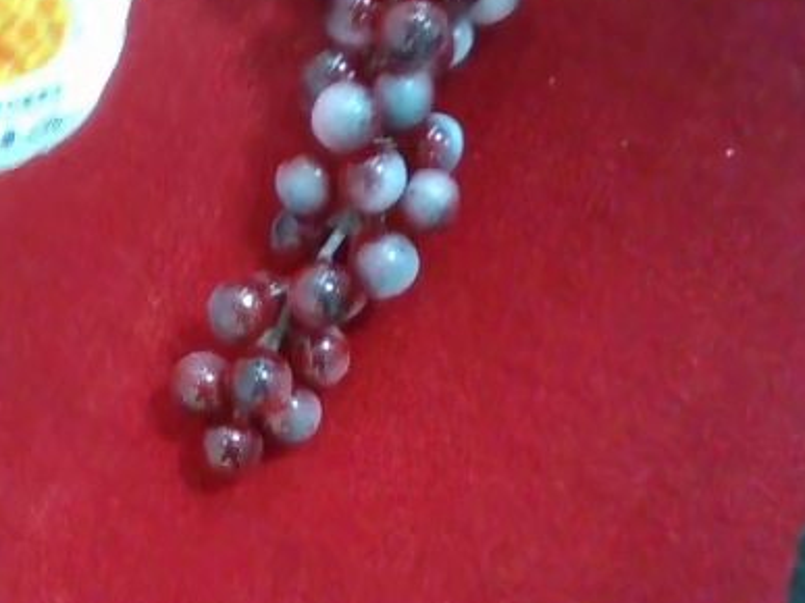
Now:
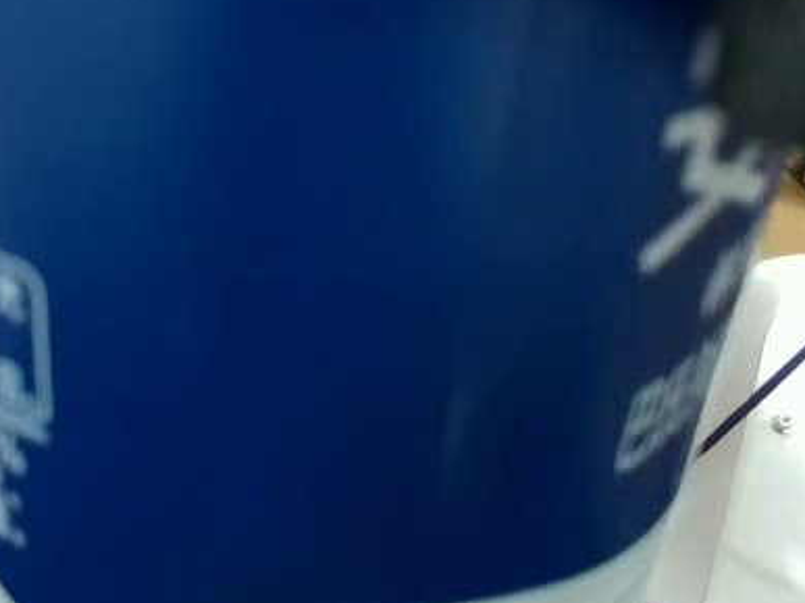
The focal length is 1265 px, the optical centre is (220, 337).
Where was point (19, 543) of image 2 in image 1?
moved
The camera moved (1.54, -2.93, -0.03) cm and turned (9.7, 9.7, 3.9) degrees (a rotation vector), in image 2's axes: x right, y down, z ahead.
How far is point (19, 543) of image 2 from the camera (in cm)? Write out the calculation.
In image 1: it moved, so can't triangulate
Depth by eye ~ 6.6 cm
